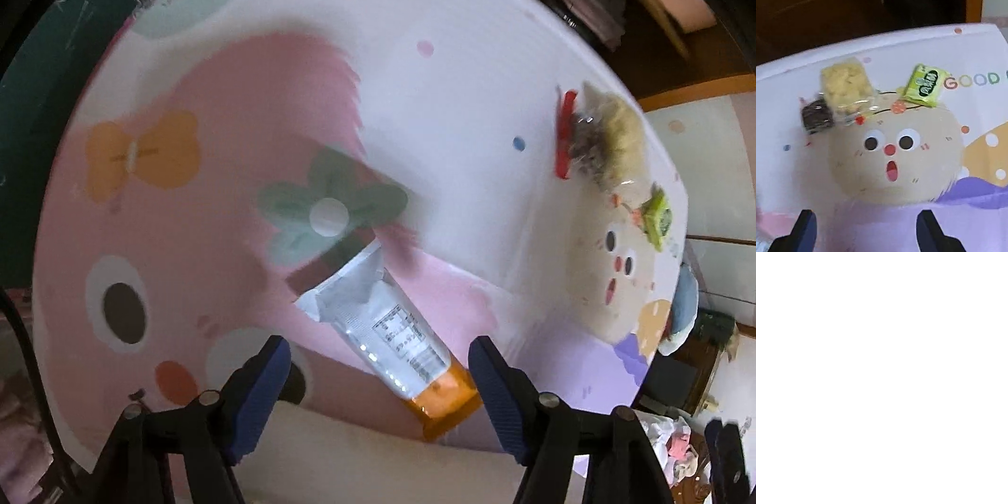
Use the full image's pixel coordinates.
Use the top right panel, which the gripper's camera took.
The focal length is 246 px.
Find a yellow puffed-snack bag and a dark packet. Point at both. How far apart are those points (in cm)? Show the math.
Yellow puffed-snack bag: at (845, 86), depth ≈ 32.4 cm
Dark packet: at (817, 115), depth ≈ 33.3 cm
Offset in the image plane ≈ 5.5 cm
Depth offset = 33.3 - 32.4 = 0.9 cm
Distance = √(offset in the image plane² + depth offset²) = √(5.5² + 0.9²) = 5.6 cm
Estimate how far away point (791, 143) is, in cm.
35.0
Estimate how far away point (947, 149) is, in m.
0.285
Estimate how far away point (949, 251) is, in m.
0.086
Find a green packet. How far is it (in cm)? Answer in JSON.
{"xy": [924, 85], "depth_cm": 30.2}
